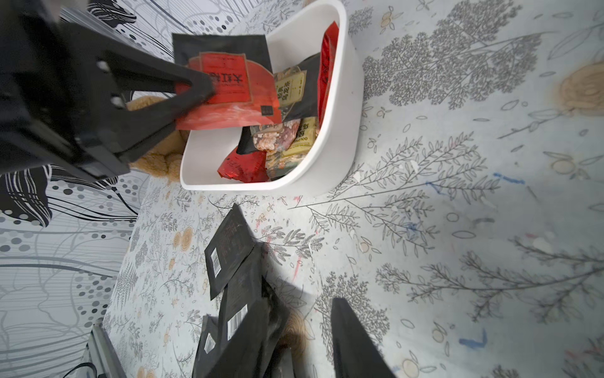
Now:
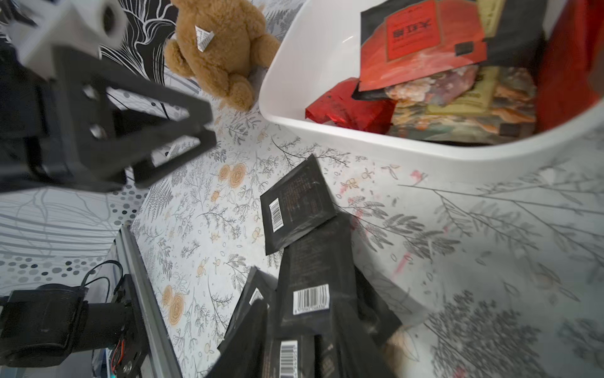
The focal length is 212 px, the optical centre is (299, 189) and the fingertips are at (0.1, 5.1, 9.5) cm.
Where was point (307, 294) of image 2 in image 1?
[235, 319]
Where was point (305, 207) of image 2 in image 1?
[234, 248]
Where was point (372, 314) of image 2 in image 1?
[273, 314]
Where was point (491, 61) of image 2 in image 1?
[303, 116]
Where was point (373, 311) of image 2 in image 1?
[274, 312]
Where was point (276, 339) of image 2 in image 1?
[217, 367]
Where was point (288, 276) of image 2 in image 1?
[225, 310]
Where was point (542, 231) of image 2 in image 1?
[359, 214]
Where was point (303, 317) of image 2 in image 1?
[232, 338]
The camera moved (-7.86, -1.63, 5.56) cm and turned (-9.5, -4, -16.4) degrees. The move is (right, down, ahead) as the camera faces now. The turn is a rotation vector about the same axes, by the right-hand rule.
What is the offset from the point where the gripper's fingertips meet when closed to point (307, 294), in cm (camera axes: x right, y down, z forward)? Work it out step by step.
Match in image 1: (235, 319)
Lens distortion: small
Corrected for the turn = (235, 319) rotated by (9.5, 4, 16.4) degrees = (229, 254)
Shift in x = 229 - 307 = -78 px
Pixels from centre = 229 - 299 = -70 px
Depth = (focal length · move right - pixels from centre · move ahead) / shift = (212 · (-7.86) - (-70) · 5.56) / (-78) = (-1666.32 - (-389.2)) / (-78) = -1277.12 / (-78) = 16.4 cm
Right of the camera ≈ 0.6 cm
Down from the camera ≈ 7.6 cm
Offset = (right, down, depth) - fingertips = (0.6, 7.6, 16.4) - (0.1, 5.1, 9.5) = (0.5, 2.5, 6.9) cm
Between the fingers? no
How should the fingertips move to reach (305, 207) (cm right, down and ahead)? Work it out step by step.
Match in image 1: (234, 248)
Lens distortion: small
Corrected for the turn = (234, 248) rotated by (9.5, 4, 16.4) degrees = (243, 194)
Shift in x = 243 - 305 = -62 px
Pixels from centre = 243 - 299 = -56 px
Depth = (focal length · move right - pixels from centre · move ahead) / shift = (212 · (-7.86) - (-56) · 5.56) / (-62) = (-1666.32 - (-311.36)) / (-62) = -1354.96 / (-62) = 21.9 cm
Right of the camera = (x - centre x) · depth / focal length = (305 - 299) · 21.9 / 212 = 0.6 cm
Down from the camera = (y - centre y) · depth / focal length = (207 - 189) · 21.9 / 212 = 1.9 cm
Offset = (right, down, depth) - fingertips = (0.6, 1.9, 21.9) - (0.1, 5.1, 9.5) = (0.5, -3.2, 12.4) cm
Between the fingers? no
